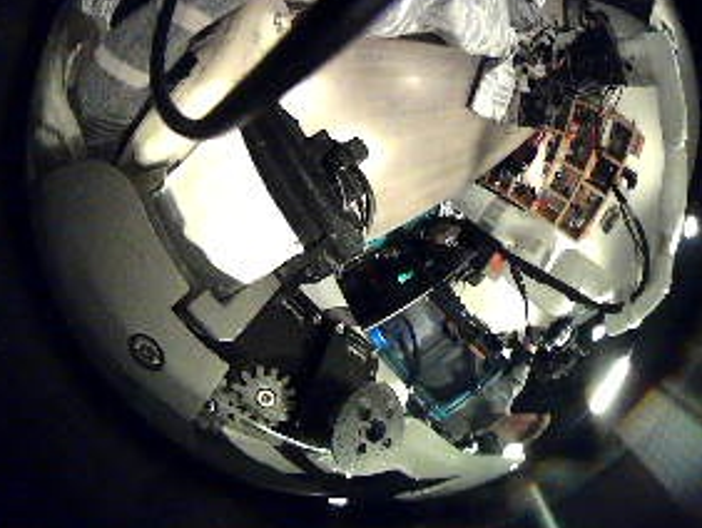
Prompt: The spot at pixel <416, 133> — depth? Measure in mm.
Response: 170

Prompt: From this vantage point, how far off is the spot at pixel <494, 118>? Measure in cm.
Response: 19.9

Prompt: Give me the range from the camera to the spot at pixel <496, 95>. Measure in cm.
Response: 15.6

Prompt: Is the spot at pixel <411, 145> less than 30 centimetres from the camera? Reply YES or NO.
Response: YES

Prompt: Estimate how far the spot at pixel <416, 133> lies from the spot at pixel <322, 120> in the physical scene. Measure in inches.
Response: 4.7

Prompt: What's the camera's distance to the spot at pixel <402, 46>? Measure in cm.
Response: 8.0

